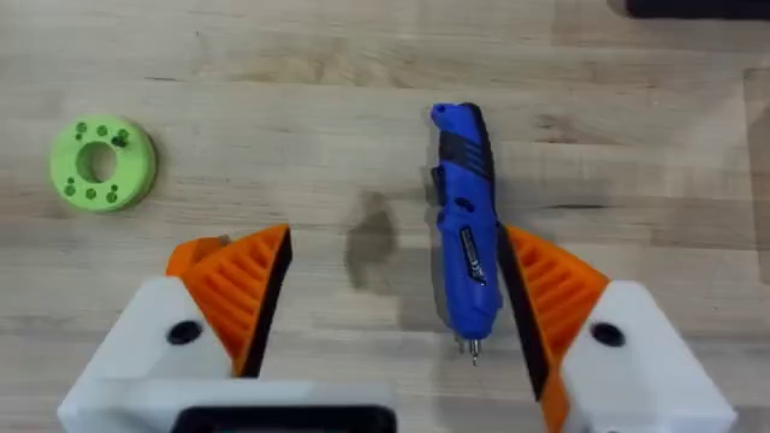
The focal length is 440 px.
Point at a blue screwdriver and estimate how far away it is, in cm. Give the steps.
Pixel: (463, 172)
Endpoints: (458, 105), (476, 364)
Size in pixels = √((476 − 458)² + (364 − 105)²) = 260 px
True size ≈ 23.6 cm
Depth = focal length × true size ÷ size in pixels = 440 × 23.6 ÷ 260 = 39.9 cm
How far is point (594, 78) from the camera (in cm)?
41.9
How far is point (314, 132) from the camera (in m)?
0.419
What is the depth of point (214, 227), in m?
0.417
